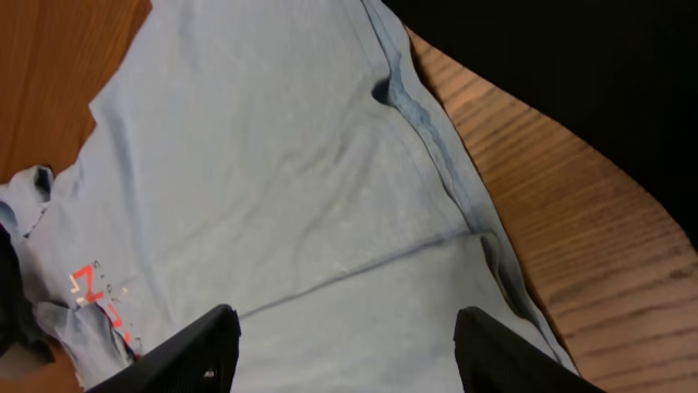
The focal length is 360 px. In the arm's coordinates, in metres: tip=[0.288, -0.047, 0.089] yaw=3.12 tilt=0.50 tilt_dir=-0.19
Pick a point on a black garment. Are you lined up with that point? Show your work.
Black garment: pixel (592, 59)
Where the gripper would land: (441, 205)
Error right in the image ≈ 0.050 m
Error up in the image ≈ 0.069 m
Image right, in the arm's axes = (cos(yaw), sin(yaw)) = (cos(3.12), sin(3.12)) = (-1.000, 0.022)
Image up, in the arm's axes = (-sin(yaw), cos(yaw)) = (-0.022, -1.000)
Move = error right · image right + error up · image up = 0.050 · (-1.000, 0.022) + 0.069 · (-0.022, -1.000) = (-0.052, -0.068) m
New position = tip + move = (0.288, -0.047) + (-0.052, -0.068) = (0.236, -0.115) m
Distance to move = √((-0.052)² + (-0.068)²) = 0.086 m
Lined up (within 0.02 m)? 0.086 ≥ 0.02, so no
